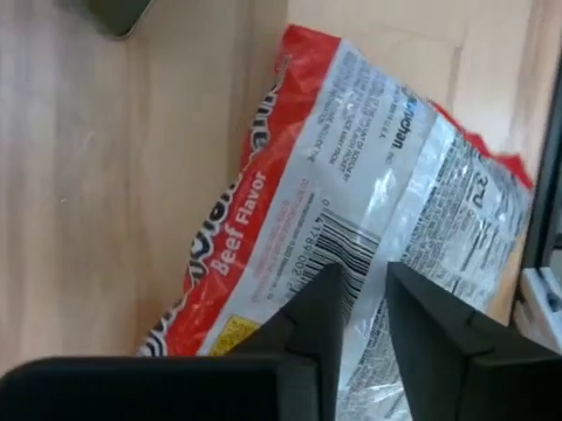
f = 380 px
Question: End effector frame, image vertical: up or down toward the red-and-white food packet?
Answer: up

